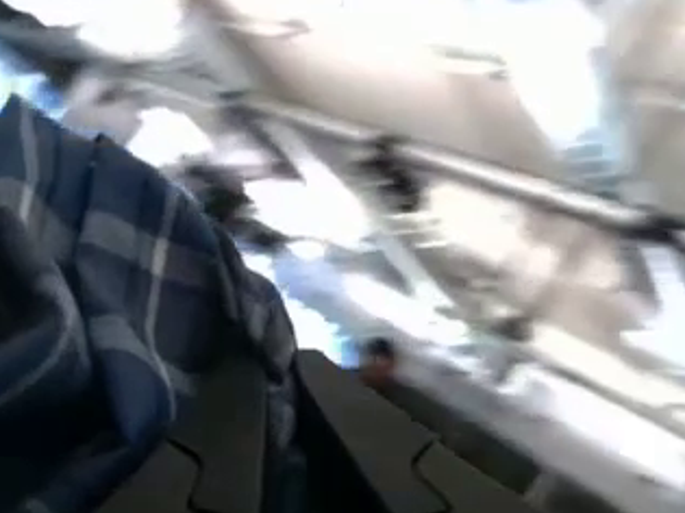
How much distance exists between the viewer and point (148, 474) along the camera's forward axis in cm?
6.4

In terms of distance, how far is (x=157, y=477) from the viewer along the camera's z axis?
6.4cm

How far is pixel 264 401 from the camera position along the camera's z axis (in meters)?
0.085

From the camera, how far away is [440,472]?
69mm

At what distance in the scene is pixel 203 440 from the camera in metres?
0.072

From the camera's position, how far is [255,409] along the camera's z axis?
0.082 meters

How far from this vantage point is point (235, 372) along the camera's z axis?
9.3cm

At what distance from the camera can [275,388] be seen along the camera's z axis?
0.092m
